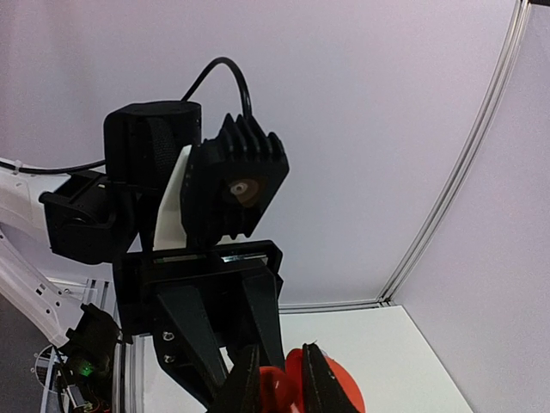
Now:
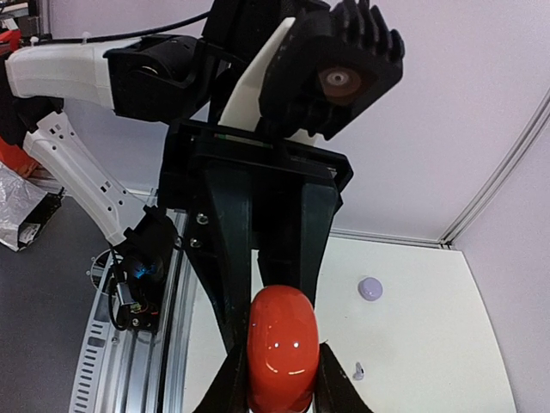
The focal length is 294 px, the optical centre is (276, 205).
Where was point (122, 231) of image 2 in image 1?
[64, 332]
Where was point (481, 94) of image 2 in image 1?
[401, 158]
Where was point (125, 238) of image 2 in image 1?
[68, 339]
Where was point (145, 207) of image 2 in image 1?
[82, 306]
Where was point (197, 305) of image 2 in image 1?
[147, 398]
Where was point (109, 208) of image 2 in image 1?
[47, 311]
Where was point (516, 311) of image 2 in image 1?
[465, 349]
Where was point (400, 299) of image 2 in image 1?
[348, 363]
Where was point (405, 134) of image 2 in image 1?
[331, 208]
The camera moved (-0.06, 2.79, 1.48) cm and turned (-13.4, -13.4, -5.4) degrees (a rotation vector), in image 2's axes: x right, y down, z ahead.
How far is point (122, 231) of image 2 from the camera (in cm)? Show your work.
In image 1: (64, 332)
Lens distortion: too large to triangulate
Estimated depth ≈ 34.2 cm
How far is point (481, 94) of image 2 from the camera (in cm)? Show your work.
In image 1: (401, 158)
Lens distortion: too large to triangulate
Estimated depth ≈ 45.8 cm
